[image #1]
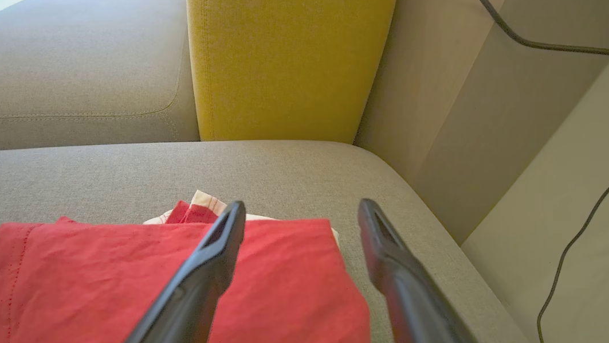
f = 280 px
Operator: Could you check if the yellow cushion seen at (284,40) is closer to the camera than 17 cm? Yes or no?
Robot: No
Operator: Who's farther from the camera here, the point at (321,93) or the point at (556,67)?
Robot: The point at (321,93)
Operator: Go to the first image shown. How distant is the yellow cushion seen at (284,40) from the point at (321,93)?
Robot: Approximately 9.8 cm
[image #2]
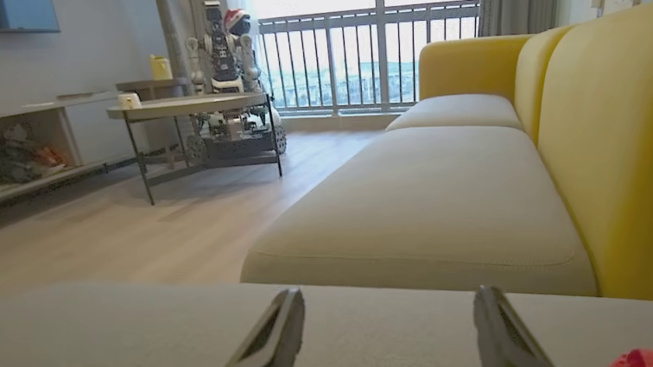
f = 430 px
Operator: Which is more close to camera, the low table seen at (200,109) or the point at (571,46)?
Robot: The point at (571,46)
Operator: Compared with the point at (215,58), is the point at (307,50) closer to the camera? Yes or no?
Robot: No
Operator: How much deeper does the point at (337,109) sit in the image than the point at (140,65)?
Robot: Approximately 82.9 cm
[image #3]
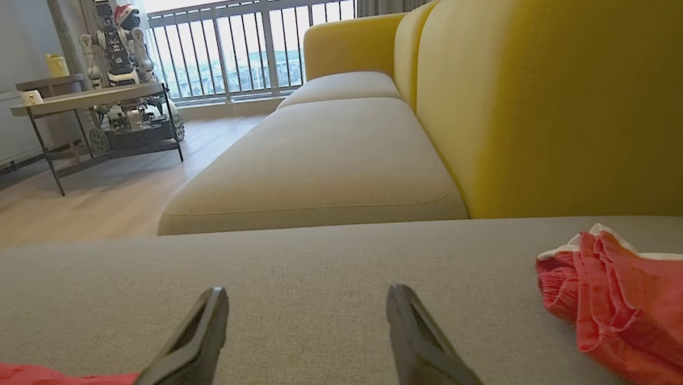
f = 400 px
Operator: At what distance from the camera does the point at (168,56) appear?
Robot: Approximately 415.6 cm
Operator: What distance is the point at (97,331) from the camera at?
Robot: Approximately 30.5 cm
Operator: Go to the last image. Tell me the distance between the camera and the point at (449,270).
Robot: Approximately 36.6 cm
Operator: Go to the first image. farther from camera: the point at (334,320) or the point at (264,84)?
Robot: The point at (264,84)
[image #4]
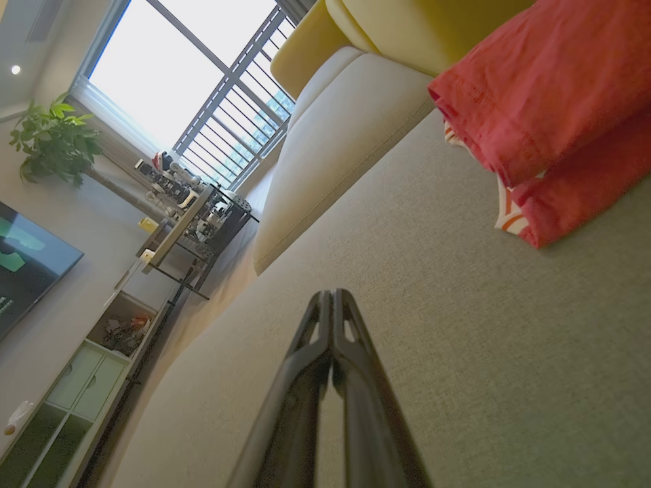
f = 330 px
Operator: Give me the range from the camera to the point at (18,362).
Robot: Approximately 205.1 cm
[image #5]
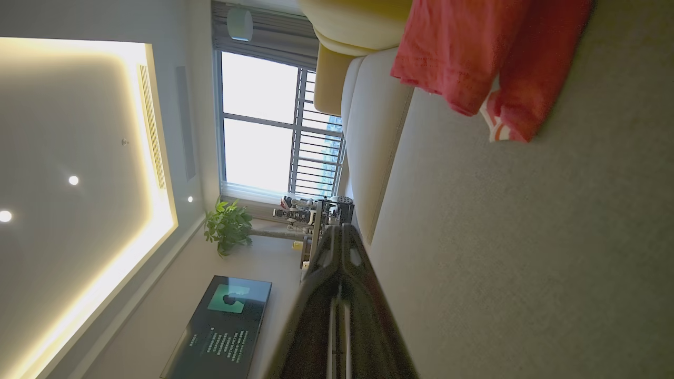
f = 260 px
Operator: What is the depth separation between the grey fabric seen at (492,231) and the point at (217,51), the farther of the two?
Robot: Approximately 329.6 cm
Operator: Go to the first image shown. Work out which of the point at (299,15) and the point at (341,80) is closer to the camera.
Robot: The point at (299,15)
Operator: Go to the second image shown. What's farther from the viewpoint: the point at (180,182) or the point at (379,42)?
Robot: The point at (379,42)
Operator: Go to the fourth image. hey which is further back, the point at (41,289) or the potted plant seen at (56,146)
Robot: The potted plant seen at (56,146)
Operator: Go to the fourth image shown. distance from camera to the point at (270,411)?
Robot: Approximately 6.4 cm
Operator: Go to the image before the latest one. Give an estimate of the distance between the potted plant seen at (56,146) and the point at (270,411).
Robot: Approximately 392.9 cm
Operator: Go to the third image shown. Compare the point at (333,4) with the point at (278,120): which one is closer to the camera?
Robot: The point at (278,120)
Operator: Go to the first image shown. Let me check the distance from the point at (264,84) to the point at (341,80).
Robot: Approximately 12.0 cm
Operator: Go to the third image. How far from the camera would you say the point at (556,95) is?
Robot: Approximately 57.6 cm
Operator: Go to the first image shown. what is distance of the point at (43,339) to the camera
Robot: Approximately 15.7 cm
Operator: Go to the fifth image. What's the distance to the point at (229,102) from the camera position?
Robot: Approximately 396.1 cm
